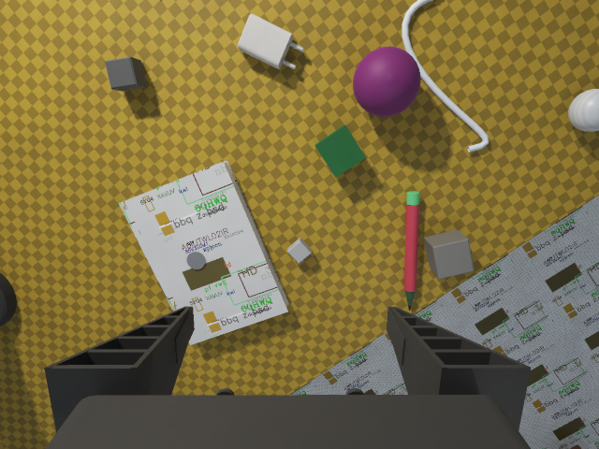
1. Is the gap between the camera and the marker at [411, 245] smaller than 800 millimetres? Answer in JSON.
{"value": true}
2. Report the depth value at the ball at [387, 81]. Report lengths in millimetres. A rough figure will do. Answer in JSON.
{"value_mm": 371}
3. Where along the depth axis is the book at [224, 242], counting from the camera in millimetres? A rough figure will do. Answer in JSON.
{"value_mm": 463}
4. Say the depth of the plug at [267, 42]. Report lengths in millimetres. A rough figure will do. Answer in JSON.
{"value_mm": 407}
5. Along the viewing direction, how far away is the block at [340, 151] in millimetres? A rough figure will do. Answer in JSON.
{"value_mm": 425}
6. am i right that the spot at pixel [73, 384] is further from camera than the coin at [196, 260]
Answer in JSON.
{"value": false}
7. I need to know which of the spot at pixel [10, 435] and the spot at pixel [544, 185] is farther from the camera. Answer in JSON.
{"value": "spot at pixel [10, 435]"}
